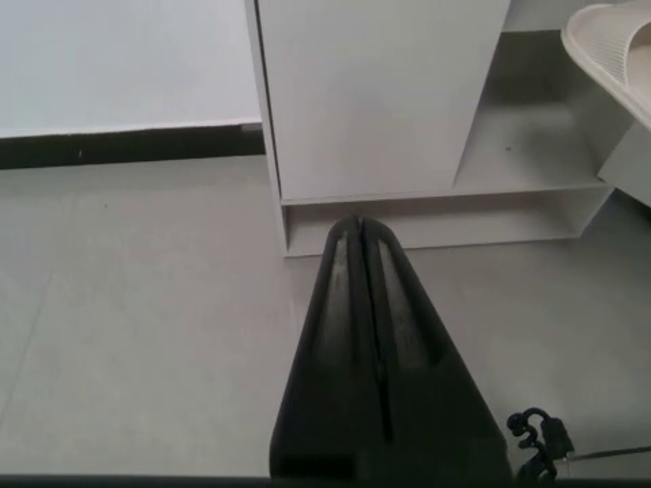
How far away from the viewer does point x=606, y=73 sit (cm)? Looks like 33.0 cm.
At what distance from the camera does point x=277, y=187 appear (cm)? Roughly 51.7 cm.
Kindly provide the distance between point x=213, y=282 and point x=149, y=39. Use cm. Estimated: 34.2 cm.
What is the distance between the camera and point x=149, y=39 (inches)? About 23.8 in.
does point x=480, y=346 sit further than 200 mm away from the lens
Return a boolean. true
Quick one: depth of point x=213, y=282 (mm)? Point x=213, y=282 sits about 616 mm away.
